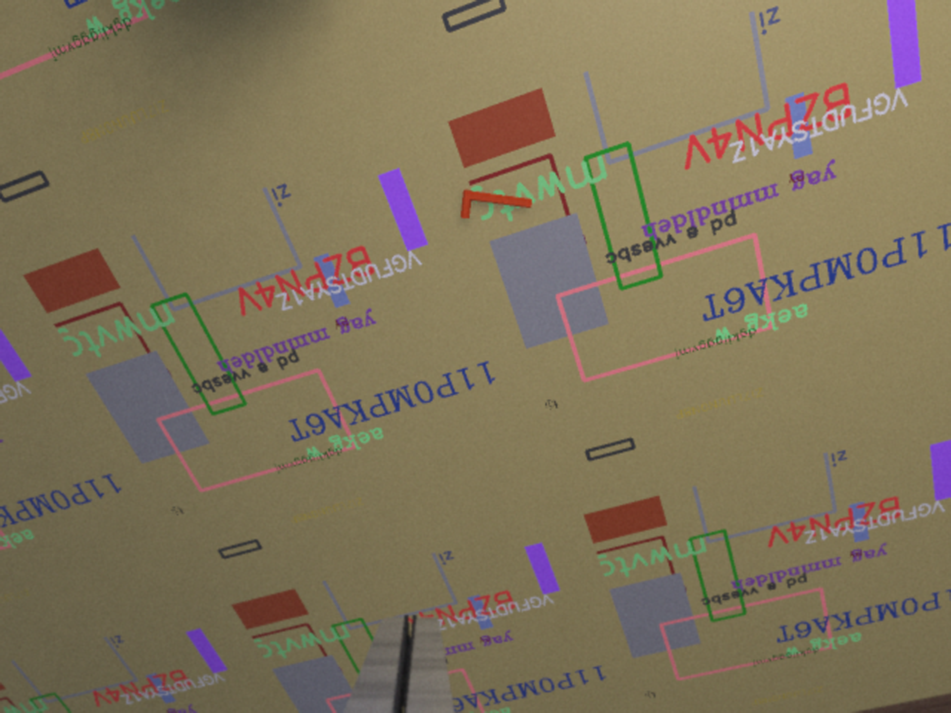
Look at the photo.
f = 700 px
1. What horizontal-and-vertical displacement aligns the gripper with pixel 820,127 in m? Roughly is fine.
right by 0.16, up by 0.04
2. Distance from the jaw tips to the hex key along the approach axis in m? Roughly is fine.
0.25
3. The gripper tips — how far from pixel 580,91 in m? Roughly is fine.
0.26
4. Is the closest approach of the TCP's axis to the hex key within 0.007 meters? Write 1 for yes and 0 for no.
0
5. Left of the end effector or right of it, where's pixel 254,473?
left
